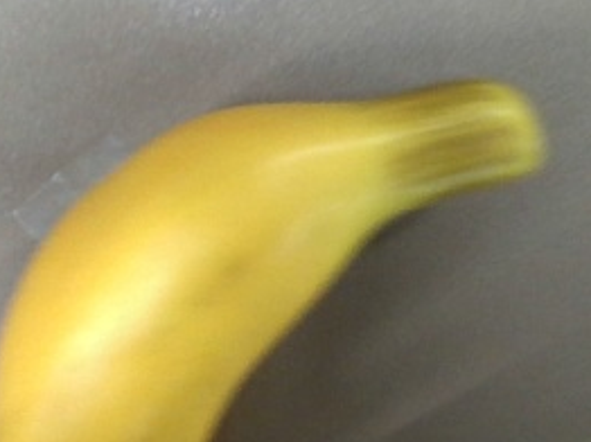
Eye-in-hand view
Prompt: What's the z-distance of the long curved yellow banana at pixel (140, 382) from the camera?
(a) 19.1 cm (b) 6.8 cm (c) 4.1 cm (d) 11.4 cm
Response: d

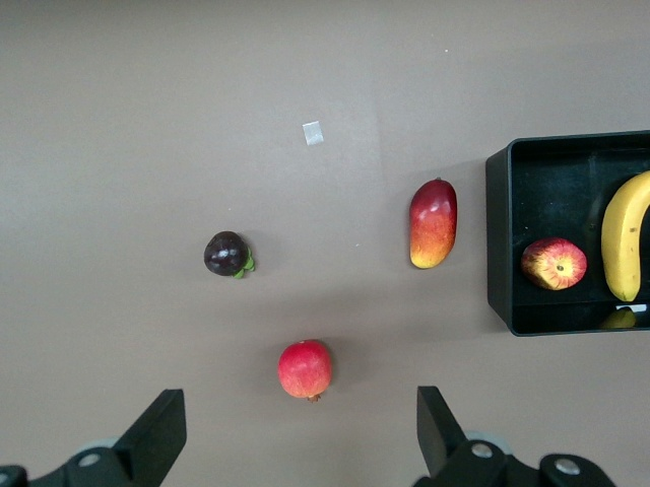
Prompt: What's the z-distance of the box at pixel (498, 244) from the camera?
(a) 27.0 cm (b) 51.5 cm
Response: b

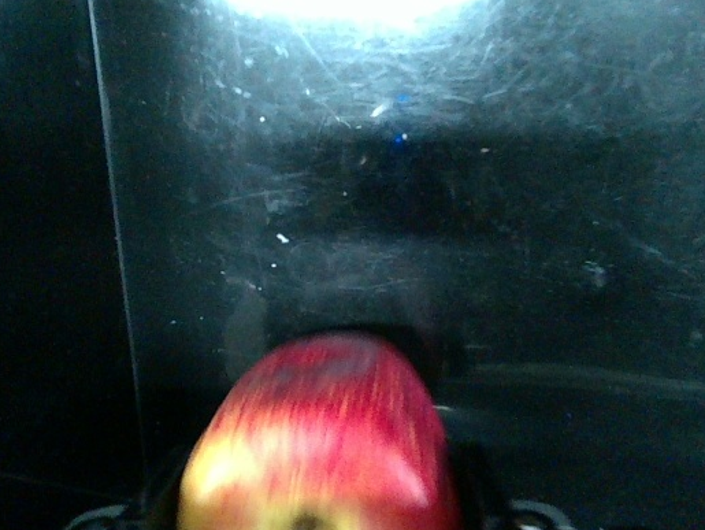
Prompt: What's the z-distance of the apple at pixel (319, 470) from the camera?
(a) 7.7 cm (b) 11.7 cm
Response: b

